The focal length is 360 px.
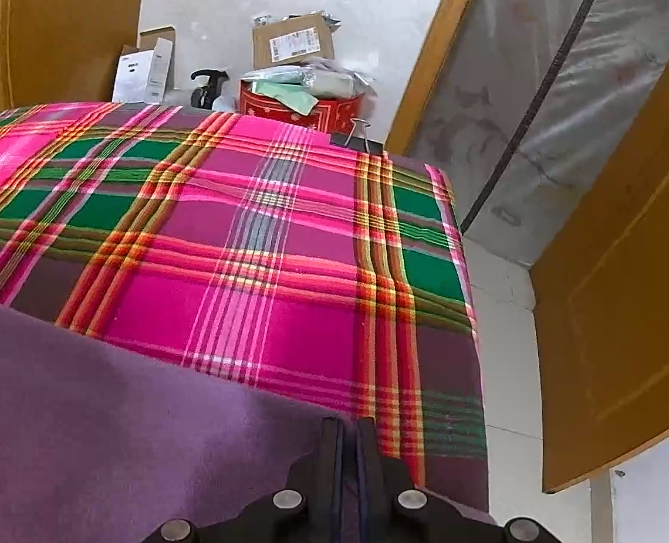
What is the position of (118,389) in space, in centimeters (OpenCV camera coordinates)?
(-8.2, 4.1, 11.2)

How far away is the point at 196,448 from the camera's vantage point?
0.108 m

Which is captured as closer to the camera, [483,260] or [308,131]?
[308,131]

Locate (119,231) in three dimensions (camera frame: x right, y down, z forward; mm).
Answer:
(-121, -27, 178)

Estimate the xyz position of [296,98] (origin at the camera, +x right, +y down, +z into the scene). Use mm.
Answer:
(-90, -410, 773)

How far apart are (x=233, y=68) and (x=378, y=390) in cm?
116.3

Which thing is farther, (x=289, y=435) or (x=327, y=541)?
(x=289, y=435)

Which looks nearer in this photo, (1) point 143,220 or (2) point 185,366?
(2) point 185,366

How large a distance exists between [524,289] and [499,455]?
2.712ft

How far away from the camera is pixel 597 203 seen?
1.118 metres

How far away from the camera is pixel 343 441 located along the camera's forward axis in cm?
10.1

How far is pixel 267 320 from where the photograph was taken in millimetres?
160

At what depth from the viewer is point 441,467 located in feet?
0.419

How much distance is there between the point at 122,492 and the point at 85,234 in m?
0.144

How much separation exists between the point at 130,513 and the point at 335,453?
0.252ft

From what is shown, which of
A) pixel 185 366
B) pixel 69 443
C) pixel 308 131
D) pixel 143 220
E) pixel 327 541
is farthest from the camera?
pixel 308 131

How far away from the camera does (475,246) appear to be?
1.571m

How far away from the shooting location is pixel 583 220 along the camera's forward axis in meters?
1.194

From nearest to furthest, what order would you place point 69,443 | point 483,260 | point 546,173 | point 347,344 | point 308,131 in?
point 69,443 → point 347,344 → point 308,131 → point 546,173 → point 483,260

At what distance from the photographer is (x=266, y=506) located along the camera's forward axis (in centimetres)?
6.6

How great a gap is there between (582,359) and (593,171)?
0.803m

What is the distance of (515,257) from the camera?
1.542 metres

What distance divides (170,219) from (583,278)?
1314 millimetres
